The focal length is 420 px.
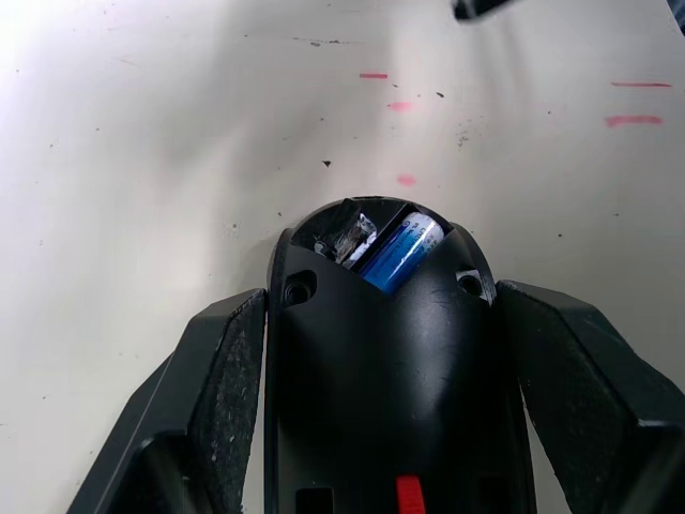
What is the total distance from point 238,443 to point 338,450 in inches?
0.75

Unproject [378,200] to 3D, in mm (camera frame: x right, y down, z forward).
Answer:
(9, -13, 106)

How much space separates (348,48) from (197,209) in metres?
0.089

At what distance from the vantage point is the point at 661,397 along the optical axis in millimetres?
56

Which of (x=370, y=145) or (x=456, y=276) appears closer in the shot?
(x=456, y=276)

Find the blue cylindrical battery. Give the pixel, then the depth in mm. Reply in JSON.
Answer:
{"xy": [398, 250], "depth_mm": 100}

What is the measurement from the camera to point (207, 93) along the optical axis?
0.153 metres

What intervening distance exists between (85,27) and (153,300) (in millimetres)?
130

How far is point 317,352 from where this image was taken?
87mm

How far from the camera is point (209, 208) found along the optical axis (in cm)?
13.0

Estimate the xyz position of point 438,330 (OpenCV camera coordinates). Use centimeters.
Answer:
(2.1, 1.6, 9.0)

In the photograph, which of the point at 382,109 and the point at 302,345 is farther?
the point at 382,109

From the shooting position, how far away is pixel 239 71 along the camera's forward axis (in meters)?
0.158

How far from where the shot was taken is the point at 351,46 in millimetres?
165

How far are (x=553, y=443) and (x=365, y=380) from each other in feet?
0.116

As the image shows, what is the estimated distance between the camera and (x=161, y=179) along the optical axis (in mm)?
136

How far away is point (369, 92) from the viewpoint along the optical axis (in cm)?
15.4
